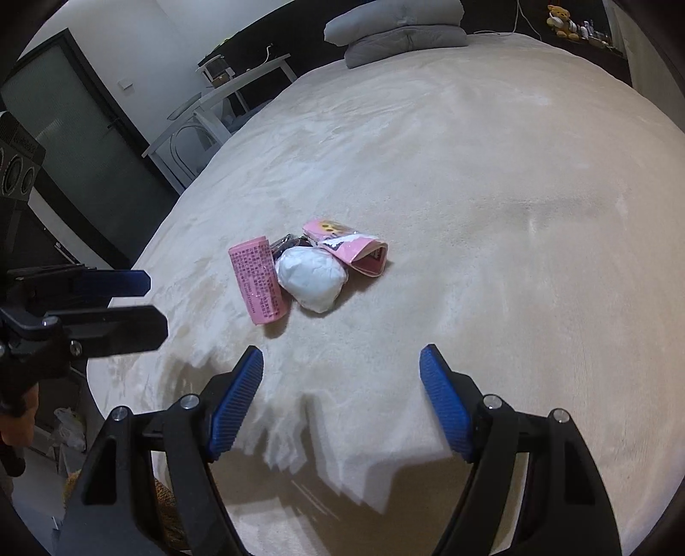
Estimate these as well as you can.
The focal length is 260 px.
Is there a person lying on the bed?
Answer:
No, there is not.
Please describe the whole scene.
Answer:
The scene is a bedroom viewed through a wide-angle lens, with a large bed covered in pale beige fabric and a small group of pink packaging and a crumpled white item lying on it. Black gripper jaws with blue pads appear in the foreground, and another similar device is visible at the left. Grey cushions, a teddy bear, a white desk and a dark-framed door can be seen in the background.
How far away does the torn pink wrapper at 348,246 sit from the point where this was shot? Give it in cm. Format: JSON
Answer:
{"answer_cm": 17.6}
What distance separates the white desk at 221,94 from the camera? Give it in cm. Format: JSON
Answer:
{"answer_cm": 86.6}
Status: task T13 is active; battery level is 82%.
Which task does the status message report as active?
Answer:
Task T13.
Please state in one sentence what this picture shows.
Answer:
The picture shows black gripper jaws with blue pads in front of a beige bed on which a few small pink and white items lie close together.
